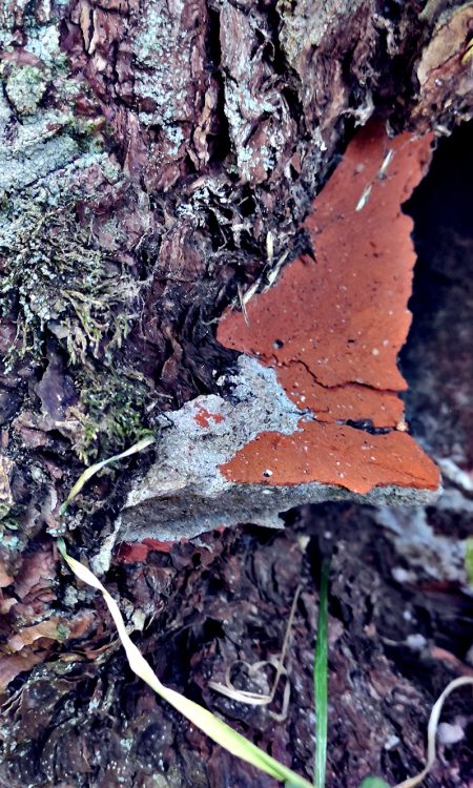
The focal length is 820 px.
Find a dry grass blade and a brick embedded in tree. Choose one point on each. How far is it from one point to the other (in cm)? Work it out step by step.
Dry grass blade: at (260, 666), depth ~ 21.8 cm
Brick embedded in tree: at (308, 372), depth ~ 21.3 cm
Difference in the image plane ~ 7.9 cm
Depth difference = 21.8 - 21.3 = 0.5 cm
Straight-line distance = sqrt(difference in the image plane**2 + depth difference**2) = sqrt(7.9**2 + 0.5**2) = 7.9 cm
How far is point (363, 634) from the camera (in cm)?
24.0
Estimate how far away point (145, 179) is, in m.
0.187
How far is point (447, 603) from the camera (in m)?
0.259
